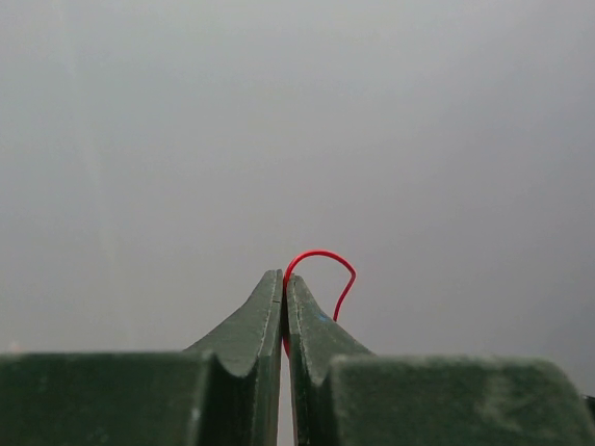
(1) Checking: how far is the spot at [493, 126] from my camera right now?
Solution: 605mm
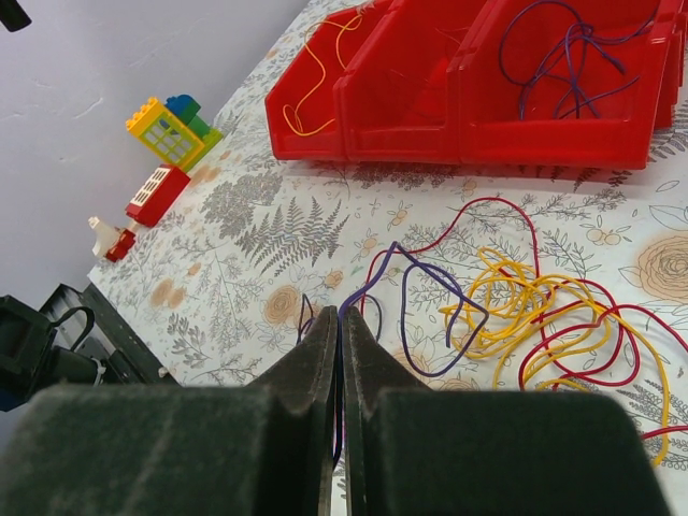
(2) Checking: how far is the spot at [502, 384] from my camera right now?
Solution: 241mm
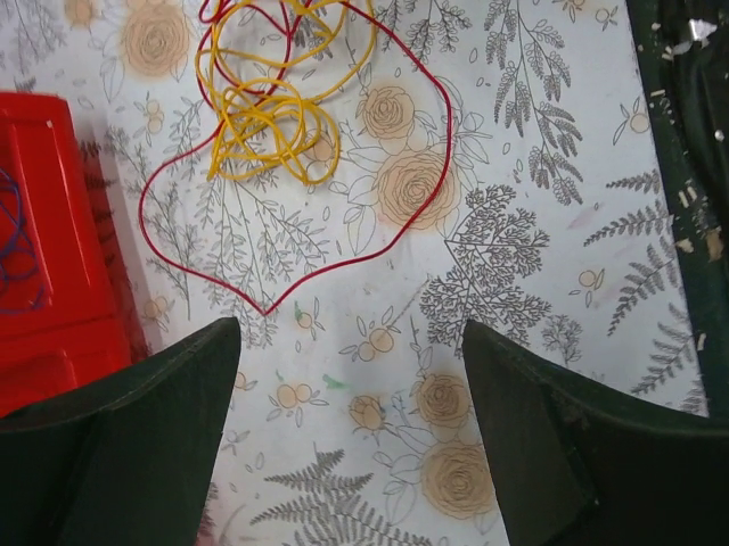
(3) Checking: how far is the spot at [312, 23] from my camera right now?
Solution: 229mm
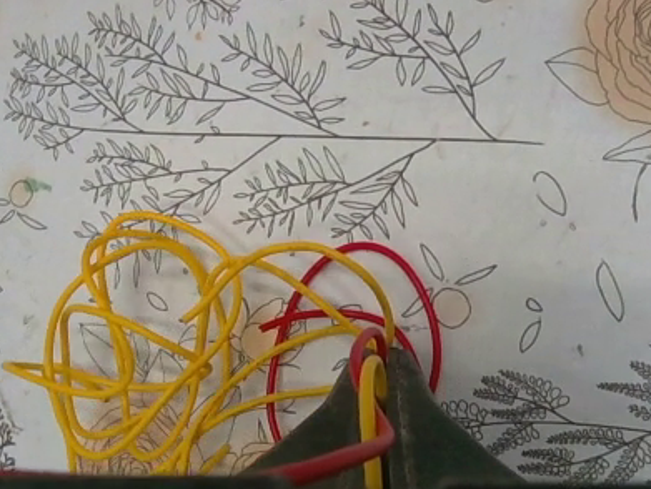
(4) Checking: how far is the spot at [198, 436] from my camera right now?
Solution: 170mm
